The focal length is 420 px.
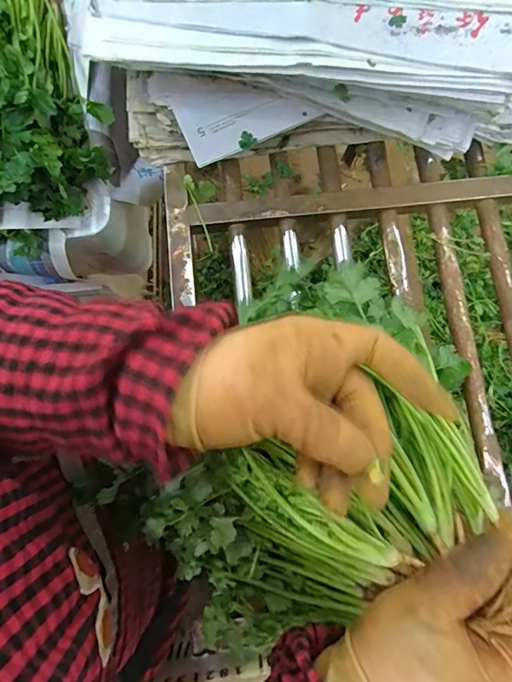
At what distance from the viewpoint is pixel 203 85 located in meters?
0.405

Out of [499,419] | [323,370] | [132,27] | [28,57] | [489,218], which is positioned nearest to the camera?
[323,370]

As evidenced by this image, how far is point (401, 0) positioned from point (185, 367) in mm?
381

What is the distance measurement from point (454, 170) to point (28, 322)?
19.88 inches

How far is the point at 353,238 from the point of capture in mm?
1280

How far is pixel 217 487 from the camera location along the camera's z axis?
1.115 ft

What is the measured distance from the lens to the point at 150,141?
1.431 ft

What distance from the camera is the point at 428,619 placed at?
0.246 metres

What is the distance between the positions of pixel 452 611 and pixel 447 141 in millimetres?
385

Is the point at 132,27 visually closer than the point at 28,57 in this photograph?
Yes

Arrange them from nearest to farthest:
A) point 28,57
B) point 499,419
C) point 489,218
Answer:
point 28,57, point 489,218, point 499,419

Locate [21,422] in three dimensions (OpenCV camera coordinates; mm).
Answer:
(-127, 41, 237)

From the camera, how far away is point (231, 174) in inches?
18.67

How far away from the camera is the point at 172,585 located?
545mm

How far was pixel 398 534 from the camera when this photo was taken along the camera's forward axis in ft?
0.947

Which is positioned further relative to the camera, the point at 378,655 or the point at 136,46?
the point at 136,46

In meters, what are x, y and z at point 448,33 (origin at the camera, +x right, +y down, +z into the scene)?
(0.172, -0.275, 0.337)

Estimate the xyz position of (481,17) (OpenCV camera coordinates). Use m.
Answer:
(0.203, -0.291, 0.337)

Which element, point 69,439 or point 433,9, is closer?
point 69,439

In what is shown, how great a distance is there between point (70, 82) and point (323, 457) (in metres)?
0.490

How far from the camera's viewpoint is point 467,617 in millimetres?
253

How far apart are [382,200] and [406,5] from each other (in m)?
0.194

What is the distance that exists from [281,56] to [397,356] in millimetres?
282
